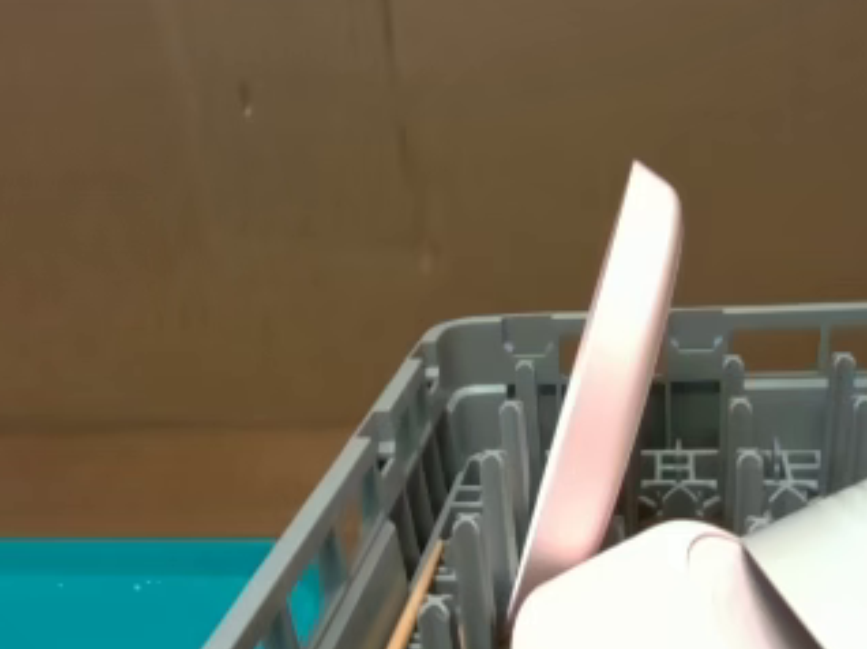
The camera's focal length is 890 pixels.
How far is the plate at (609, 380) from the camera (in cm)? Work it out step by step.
Real size ≈ 2.3 cm
Edge pixels: (569, 388), (642, 408)
Size in pixels = sqrt((642 - 569)^2 + (408 - 388)^2) = 76 px
Distance from the camera = focal length * real size / size in pixels = 890 * 2.3 / 76 = 26.9 cm
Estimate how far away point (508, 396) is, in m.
0.511
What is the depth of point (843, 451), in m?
0.441
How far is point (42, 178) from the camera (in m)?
0.610
